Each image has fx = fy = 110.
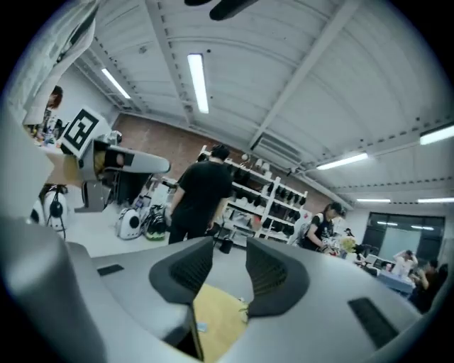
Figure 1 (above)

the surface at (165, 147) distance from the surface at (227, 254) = 11.4 feet
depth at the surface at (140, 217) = 4.5 feet
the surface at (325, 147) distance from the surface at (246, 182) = 6.9 feet
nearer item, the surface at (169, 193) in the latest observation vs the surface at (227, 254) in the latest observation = The surface at (227, 254) in the latest observation
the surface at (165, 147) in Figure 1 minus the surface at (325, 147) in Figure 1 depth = 3.7 feet
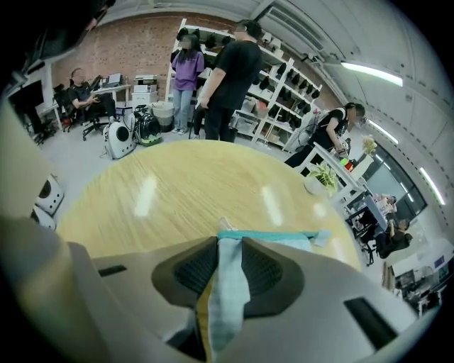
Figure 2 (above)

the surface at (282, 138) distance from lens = 9.2 feet
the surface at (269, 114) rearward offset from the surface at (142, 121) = 3.2 feet
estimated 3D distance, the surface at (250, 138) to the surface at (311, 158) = 6.2 feet
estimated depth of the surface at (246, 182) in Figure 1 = 8.3 feet
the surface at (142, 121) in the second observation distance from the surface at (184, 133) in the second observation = 2.6 feet
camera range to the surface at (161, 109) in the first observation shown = 9.1 feet
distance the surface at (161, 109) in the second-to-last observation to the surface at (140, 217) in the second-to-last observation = 11.3 feet
